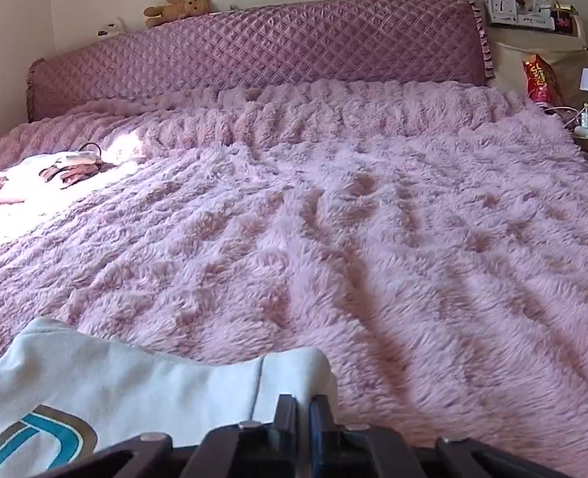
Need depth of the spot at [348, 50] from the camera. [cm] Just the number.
158.7
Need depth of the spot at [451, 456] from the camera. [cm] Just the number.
7.4
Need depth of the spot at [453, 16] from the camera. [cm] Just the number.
150.1
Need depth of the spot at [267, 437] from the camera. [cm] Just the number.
9.5
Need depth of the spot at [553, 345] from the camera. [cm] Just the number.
24.7
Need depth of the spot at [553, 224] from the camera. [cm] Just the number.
45.6
